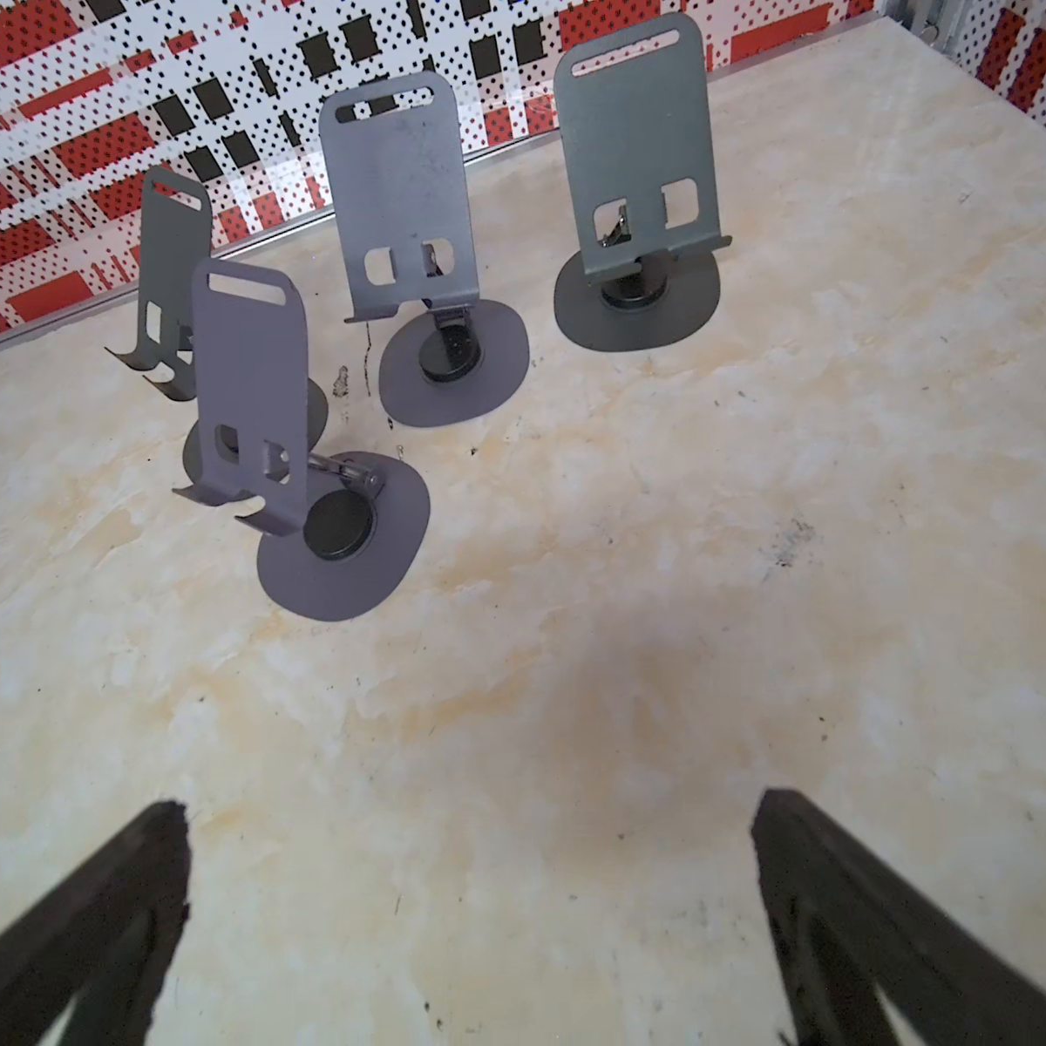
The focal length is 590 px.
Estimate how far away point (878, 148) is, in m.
0.311
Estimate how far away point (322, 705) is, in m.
0.236
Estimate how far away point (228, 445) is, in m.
0.237
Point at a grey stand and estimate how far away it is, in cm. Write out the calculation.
Position in the image: (633, 168)
Opposite edges: (569, 182), (715, 182)
Size in pixels = 715 - 569 = 146 px
Real size ≈ 6.0 cm
Depth = focal length * real size / size in pixels = 590 * 6.0 / 146 = 24.2 cm
